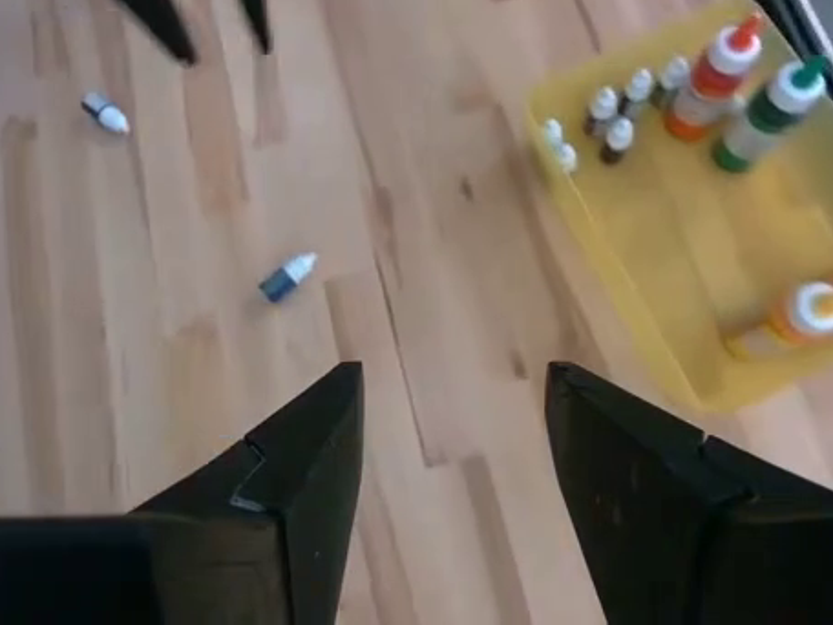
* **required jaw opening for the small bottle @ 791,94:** 31mm.
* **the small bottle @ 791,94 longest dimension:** 103mm.
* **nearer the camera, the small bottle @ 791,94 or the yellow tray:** The small bottle.
